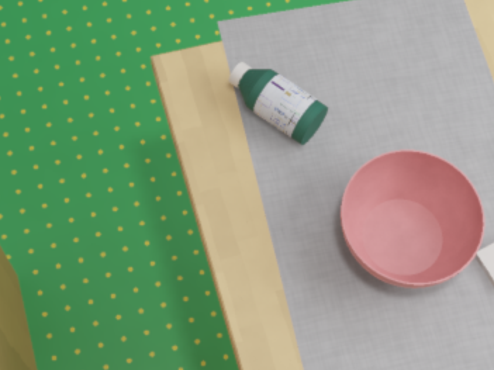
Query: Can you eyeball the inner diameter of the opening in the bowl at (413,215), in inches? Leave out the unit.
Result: 6.2
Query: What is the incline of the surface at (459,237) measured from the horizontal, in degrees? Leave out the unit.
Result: 57
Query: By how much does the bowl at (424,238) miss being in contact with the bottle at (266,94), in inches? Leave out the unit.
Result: 3.3
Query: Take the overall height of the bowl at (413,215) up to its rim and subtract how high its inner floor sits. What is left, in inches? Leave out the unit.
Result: 2.7
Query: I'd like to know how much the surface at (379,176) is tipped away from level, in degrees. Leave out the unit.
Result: 64
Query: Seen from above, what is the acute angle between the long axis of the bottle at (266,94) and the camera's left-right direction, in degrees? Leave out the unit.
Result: 37
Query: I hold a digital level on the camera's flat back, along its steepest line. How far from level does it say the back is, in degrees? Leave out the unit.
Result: 24
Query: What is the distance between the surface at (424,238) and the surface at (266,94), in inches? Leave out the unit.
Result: 10.0
